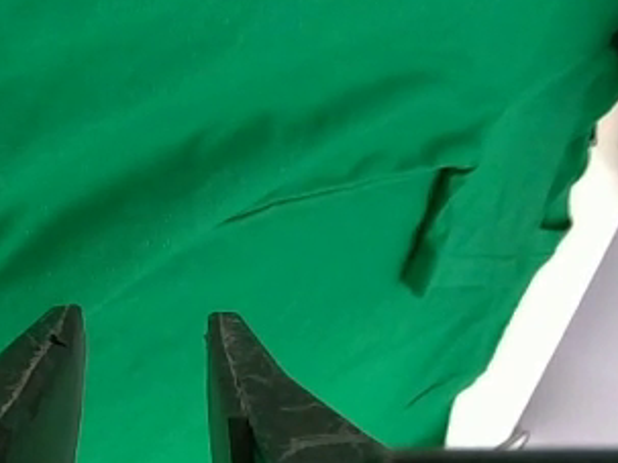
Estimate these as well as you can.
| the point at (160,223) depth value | 23 cm |
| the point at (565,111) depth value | 49 cm |
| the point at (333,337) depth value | 38 cm |
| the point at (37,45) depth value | 17 cm |
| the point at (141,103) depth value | 20 cm |
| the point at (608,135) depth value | 63 cm |
